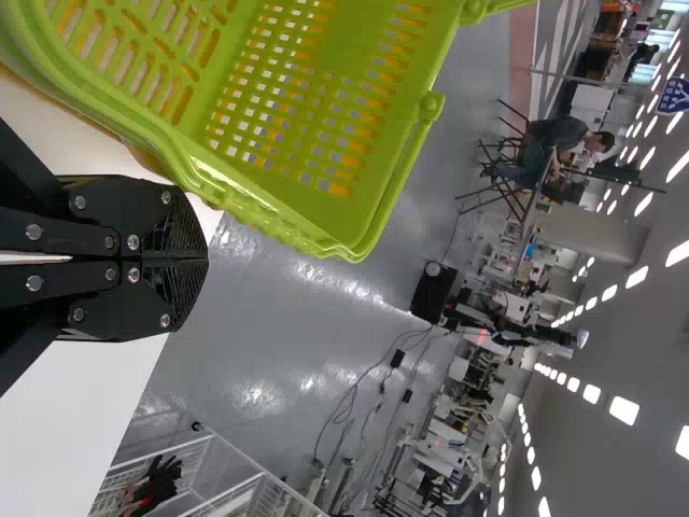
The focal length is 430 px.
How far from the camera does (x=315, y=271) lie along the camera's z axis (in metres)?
2.306

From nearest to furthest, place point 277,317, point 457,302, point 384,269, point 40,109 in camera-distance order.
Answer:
point 40,109 → point 277,317 → point 384,269 → point 457,302

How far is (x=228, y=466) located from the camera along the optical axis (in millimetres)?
2204

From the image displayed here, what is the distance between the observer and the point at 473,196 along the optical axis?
16.591 ft

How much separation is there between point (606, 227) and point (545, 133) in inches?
200.99

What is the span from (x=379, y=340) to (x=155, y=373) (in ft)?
8.260

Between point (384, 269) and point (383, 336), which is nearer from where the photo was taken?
point (384, 269)

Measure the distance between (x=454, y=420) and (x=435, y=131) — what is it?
7.621 metres

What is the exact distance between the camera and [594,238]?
27.431 feet

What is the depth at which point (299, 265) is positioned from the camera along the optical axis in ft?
6.989

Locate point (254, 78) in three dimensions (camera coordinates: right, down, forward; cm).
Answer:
(-8.3, -15.6, 36.9)

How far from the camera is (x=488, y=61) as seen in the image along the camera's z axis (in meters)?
3.782

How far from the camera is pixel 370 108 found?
1.100 feet

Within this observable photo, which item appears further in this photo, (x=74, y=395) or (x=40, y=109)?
(x=74, y=395)

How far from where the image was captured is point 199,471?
76.55 inches

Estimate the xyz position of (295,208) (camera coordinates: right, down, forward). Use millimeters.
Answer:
(-42, -37, 334)

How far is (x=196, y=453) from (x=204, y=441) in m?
0.057

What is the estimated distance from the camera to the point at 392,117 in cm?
32.9

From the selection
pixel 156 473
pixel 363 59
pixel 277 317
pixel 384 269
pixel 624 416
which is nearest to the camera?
pixel 363 59

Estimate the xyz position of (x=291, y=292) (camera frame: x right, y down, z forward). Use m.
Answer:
(-0.293, 0.184, 2.146)

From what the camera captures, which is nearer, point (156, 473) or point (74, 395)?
point (74, 395)

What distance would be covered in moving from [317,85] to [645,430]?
590.7 cm

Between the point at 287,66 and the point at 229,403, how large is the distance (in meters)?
1.929
